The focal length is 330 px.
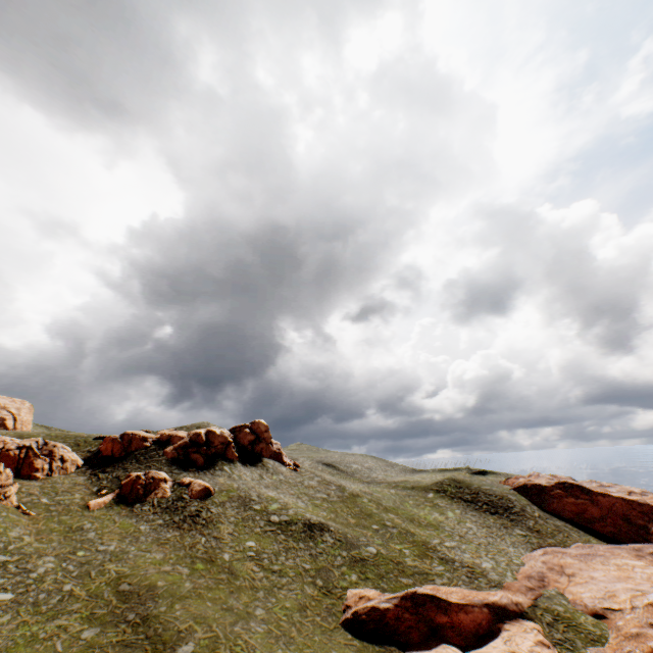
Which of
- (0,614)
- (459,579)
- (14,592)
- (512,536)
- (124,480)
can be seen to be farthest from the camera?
(512,536)

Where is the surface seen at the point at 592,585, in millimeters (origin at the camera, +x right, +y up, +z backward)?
(29484, -28692, -36219)

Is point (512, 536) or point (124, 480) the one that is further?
point (512, 536)

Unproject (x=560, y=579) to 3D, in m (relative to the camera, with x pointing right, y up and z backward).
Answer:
(27.54, -29.70, -38.41)

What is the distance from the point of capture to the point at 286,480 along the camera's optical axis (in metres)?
57.1

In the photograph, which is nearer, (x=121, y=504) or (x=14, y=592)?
(x=14, y=592)

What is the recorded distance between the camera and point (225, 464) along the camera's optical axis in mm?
53094

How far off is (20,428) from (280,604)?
2836 inches

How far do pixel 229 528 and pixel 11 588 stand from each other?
19.1m

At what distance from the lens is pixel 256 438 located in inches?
2527

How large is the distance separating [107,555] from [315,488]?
105ft

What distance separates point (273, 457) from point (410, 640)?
41.4 metres

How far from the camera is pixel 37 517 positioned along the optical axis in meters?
35.3

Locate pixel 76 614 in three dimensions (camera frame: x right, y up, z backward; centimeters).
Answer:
(-1892, -2177, -2466)

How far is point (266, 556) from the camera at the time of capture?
35656 millimetres

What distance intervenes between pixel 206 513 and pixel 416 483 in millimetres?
46462

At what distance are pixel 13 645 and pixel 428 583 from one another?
34913mm

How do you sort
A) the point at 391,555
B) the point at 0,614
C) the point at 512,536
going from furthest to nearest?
the point at 512,536 > the point at 391,555 > the point at 0,614

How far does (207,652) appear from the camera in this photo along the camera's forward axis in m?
22.7

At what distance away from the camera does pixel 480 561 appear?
40.2 meters

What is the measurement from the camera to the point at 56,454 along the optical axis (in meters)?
46.9

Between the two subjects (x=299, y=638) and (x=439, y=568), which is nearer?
(x=299, y=638)

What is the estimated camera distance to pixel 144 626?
24.3 metres
